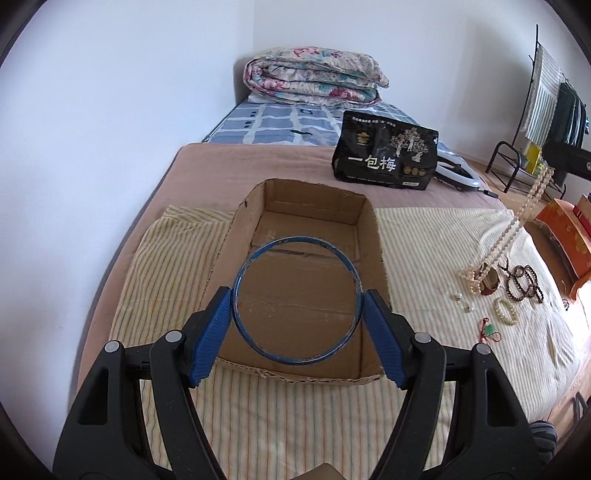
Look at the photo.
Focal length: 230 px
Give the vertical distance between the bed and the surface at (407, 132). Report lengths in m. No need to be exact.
about 0.12 meters
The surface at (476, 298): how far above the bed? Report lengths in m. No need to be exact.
about 0.00 meters
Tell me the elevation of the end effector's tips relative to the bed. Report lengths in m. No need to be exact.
about 0.13 meters
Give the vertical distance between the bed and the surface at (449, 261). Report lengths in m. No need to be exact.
about 0.00 meters
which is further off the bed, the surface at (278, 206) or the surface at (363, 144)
the surface at (363, 144)
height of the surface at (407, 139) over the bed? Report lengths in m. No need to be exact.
about 0.10 meters
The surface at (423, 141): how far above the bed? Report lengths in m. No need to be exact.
about 0.11 meters
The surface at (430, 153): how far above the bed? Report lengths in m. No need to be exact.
about 0.09 meters
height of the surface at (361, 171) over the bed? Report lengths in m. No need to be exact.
about 0.02 meters
